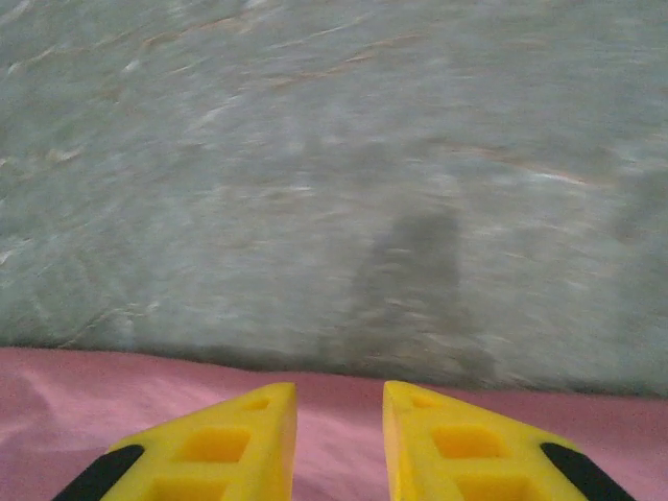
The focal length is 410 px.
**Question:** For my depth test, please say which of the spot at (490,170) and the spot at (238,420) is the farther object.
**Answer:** the spot at (490,170)

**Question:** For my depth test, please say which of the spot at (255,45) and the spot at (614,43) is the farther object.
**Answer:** the spot at (255,45)

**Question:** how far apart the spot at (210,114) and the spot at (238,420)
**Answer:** 11.1 cm

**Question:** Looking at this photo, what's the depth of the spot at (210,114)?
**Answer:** 14.6 cm

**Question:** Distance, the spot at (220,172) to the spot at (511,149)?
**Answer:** 9.8 cm

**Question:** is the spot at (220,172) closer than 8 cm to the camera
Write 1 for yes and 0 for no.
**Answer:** 0

